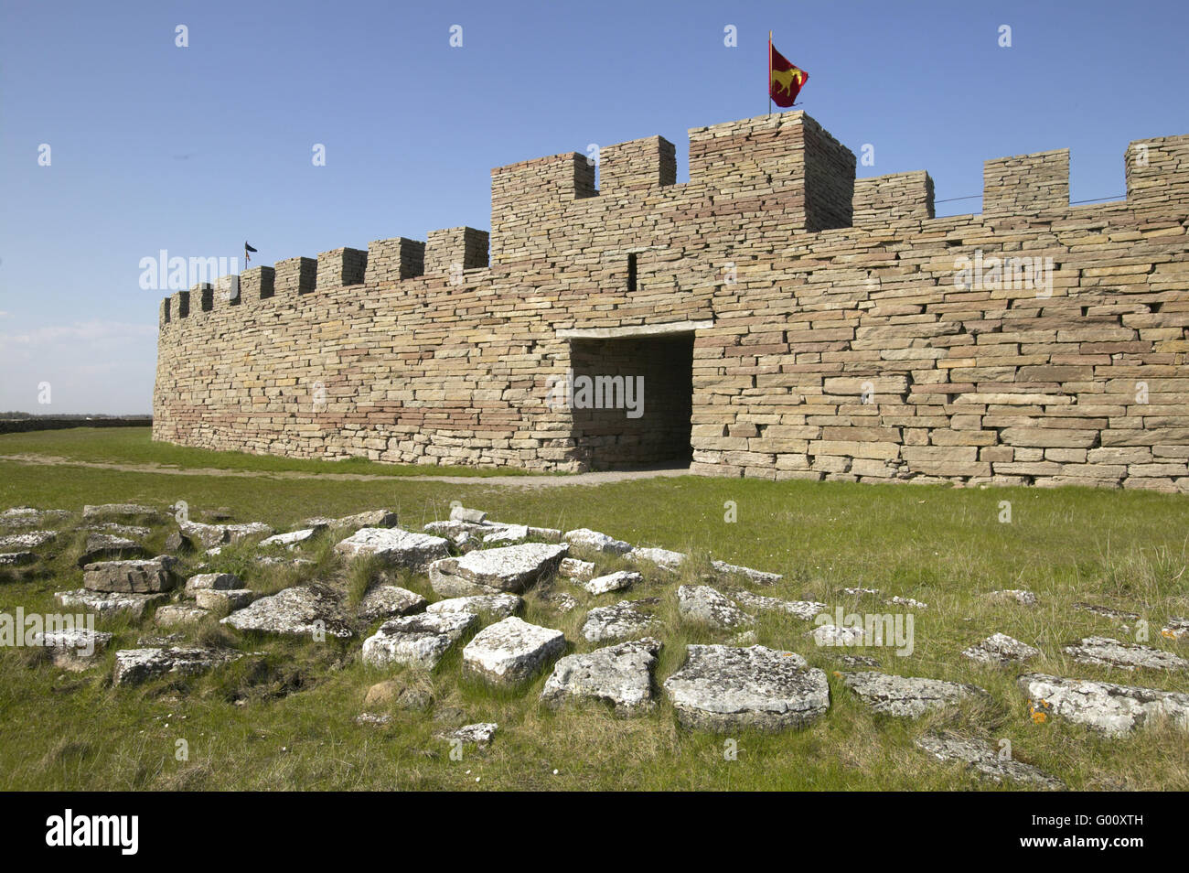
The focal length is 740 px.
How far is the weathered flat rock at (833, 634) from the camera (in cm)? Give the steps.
Opposite edges: (810, 633), (863, 633)
Physical size: about 34.8 cm
Size in the image = 863 - 810 = 53 px
Depth = focal length * physical size / size in the image = 740 * 34.8 / 53 = 485.9 cm
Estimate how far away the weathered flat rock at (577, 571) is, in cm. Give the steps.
Opposite edges: (558, 567), (594, 574)
Physical size: about 32.0 cm
Size in the image = sqrt((594 - 558)^2 + (574 - 567)^2) = 37 px
Depth = focal length * physical size / size in the image = 740 * 32.0 / 37 = 640.0 cm
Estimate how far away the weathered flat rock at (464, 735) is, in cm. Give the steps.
Opposite edges: (438, 735), (494, 735)
Physical size: about 30.1 cm
Size in the image = 494 - 438 = 56 px
Depth = focal length * physical size / size in the image = 740 * 30.1 / 56 = 397.8 cm
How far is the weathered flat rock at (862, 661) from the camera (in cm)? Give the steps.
Opposite edges: (839, 660), (879, 661)
Physical size: about 24.0 cm
Size in the image = sqrt((879 - 839)^2 + (661 - 660)^2) = 40 px
Depth = focal length * physical size / size in the image = 740 * 24.0 / 40 = 444.0 cm
